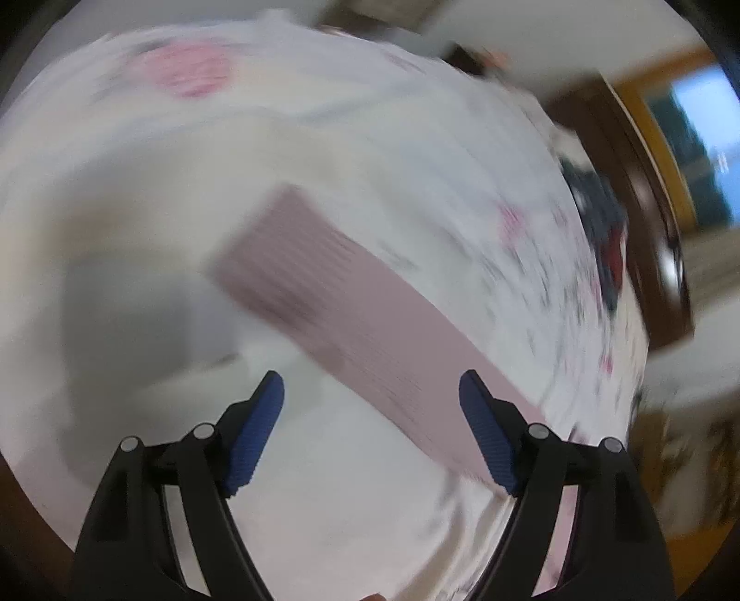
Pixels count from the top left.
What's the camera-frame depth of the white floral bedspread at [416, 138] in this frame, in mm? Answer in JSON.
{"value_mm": 277}
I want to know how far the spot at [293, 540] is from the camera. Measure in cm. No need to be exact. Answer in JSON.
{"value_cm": 13}
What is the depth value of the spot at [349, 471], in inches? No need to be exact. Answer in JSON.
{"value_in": 6}
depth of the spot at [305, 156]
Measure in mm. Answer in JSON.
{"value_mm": 184}
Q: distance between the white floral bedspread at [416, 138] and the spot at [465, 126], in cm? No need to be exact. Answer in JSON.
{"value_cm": 19}
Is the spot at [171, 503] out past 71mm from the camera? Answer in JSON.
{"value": true}
